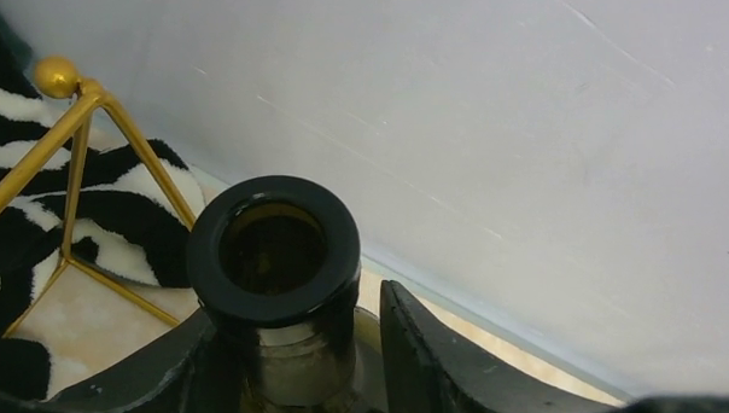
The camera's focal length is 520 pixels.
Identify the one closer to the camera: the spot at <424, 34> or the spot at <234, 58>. The spot at <424, 34>.
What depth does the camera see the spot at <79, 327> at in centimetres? 28.9 centimeters.
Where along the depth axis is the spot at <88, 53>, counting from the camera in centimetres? 30.1 centimeters.
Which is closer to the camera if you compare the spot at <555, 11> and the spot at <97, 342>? The spot at <555, 11>.
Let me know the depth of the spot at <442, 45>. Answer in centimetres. 24.9 centimeters.
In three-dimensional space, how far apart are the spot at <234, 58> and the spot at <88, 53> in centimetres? 9.7 centimeters.
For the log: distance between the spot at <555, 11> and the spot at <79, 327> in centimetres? 29.5 centimeters.
